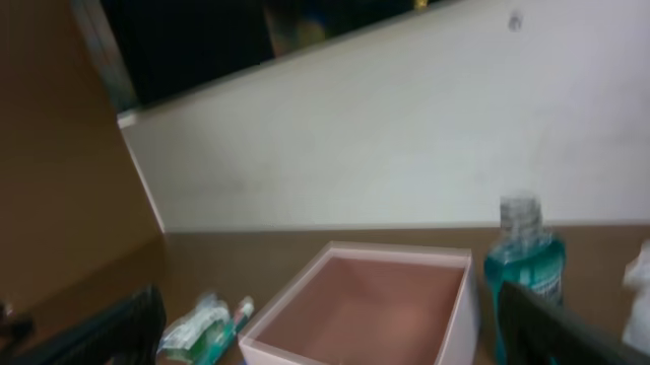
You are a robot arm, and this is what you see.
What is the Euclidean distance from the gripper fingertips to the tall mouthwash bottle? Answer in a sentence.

From the fingertips, the distance to the tall mouthwash bottle comes to 261 mm.

